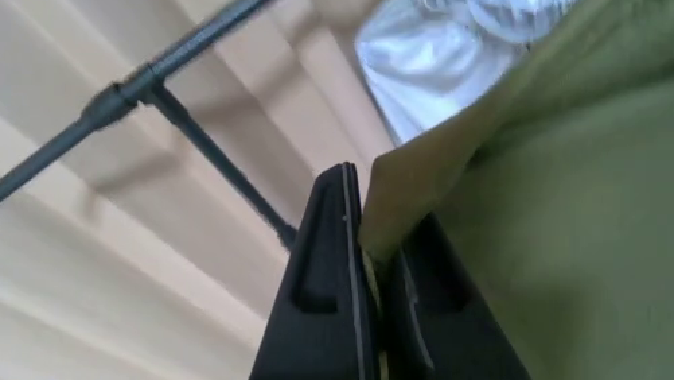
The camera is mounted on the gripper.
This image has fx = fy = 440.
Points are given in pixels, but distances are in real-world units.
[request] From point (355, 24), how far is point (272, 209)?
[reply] 0.292 m
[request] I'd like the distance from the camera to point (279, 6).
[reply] 0.575 m
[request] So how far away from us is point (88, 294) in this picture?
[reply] 0.775 m
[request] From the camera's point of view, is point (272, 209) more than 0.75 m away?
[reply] nope
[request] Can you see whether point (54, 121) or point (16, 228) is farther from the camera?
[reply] point (16, 228)
